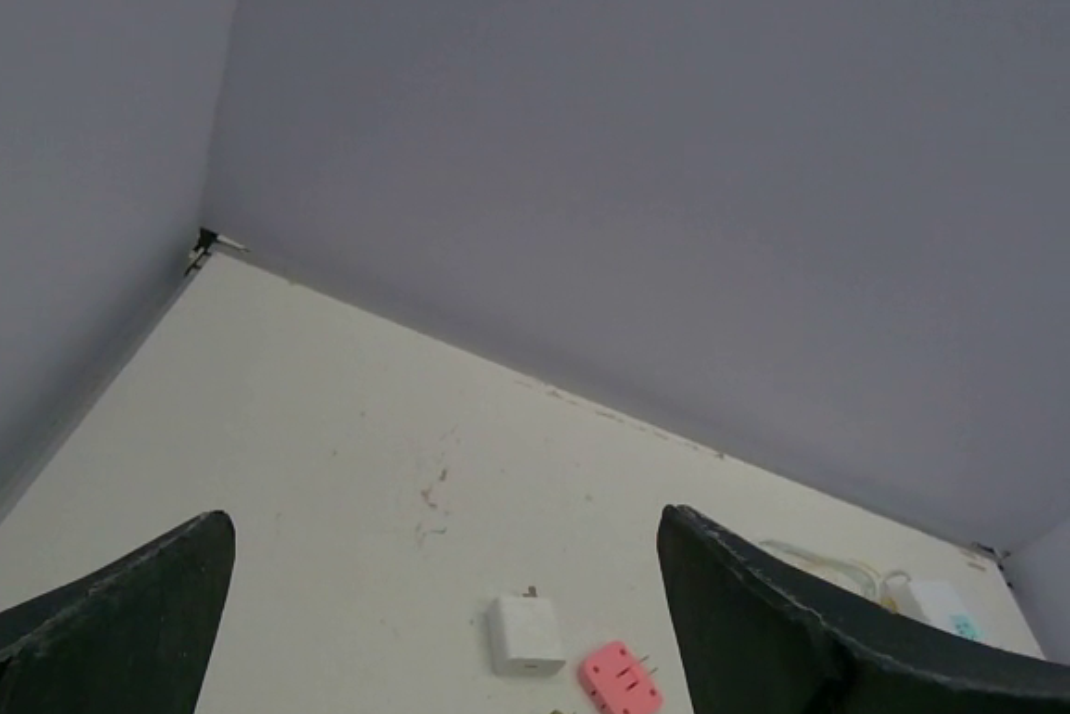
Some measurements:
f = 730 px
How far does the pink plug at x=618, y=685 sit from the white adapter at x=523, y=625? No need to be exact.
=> ~10 cm
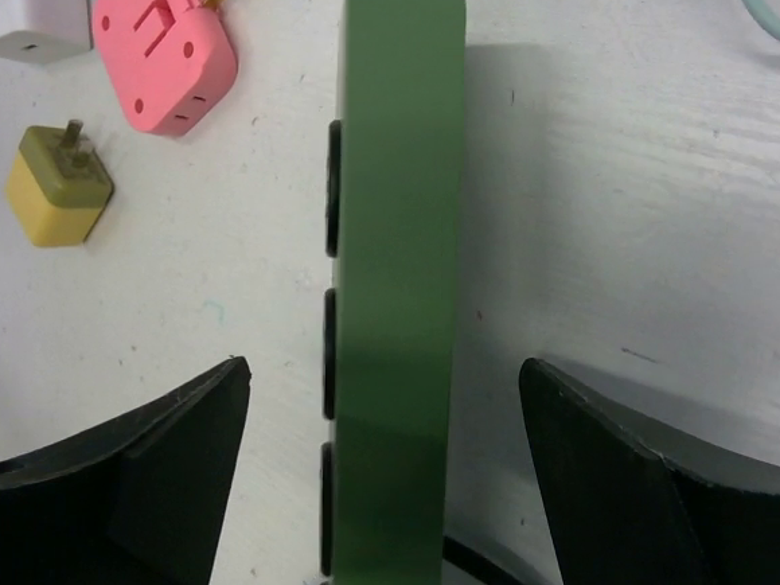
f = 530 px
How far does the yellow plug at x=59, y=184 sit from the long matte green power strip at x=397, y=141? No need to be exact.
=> ~19 cm
